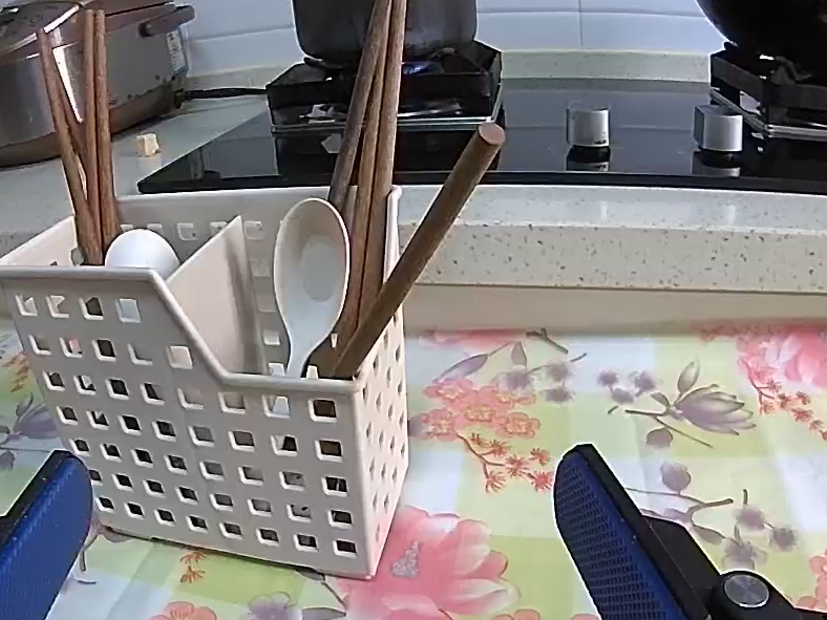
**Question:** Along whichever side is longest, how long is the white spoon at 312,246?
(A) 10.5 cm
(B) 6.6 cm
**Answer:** B

